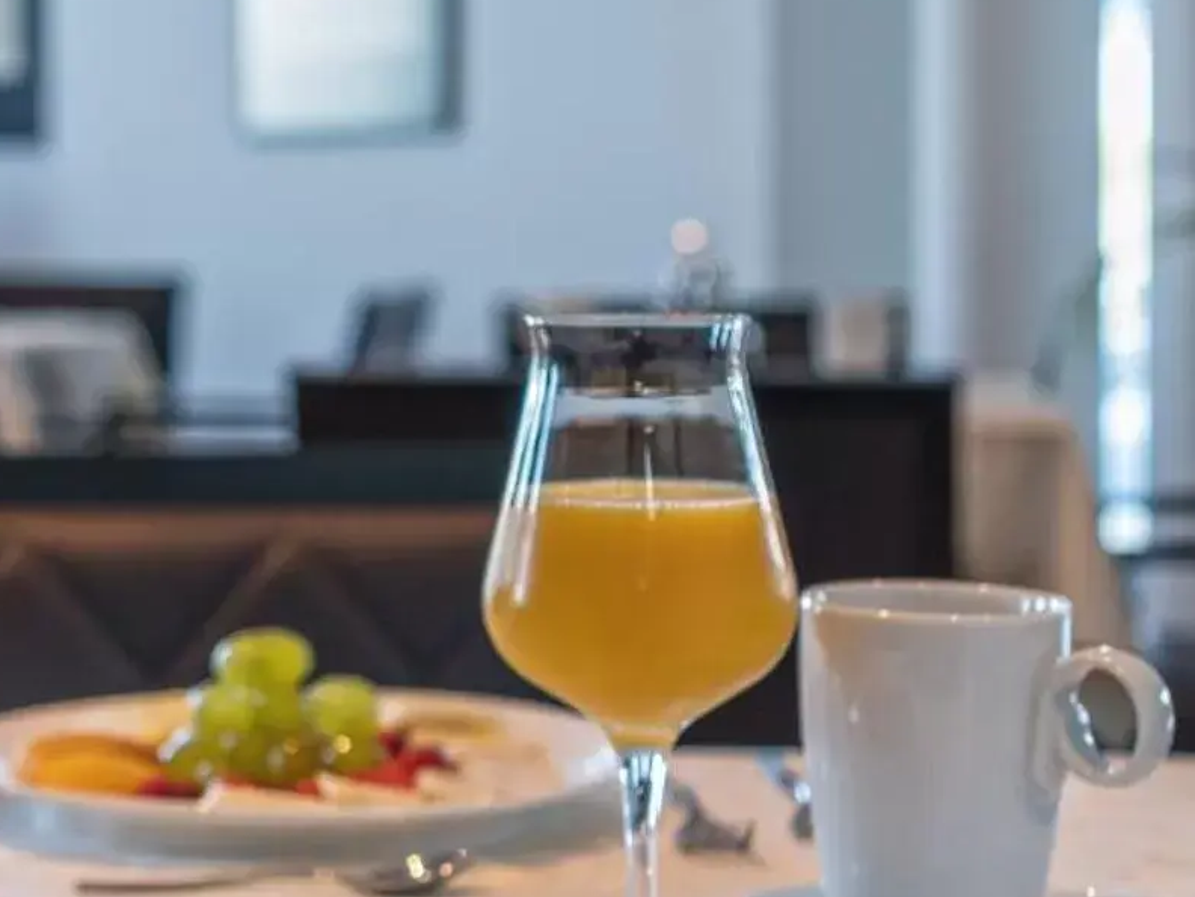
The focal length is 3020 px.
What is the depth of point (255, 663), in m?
1.292
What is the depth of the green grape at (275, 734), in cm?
128.5
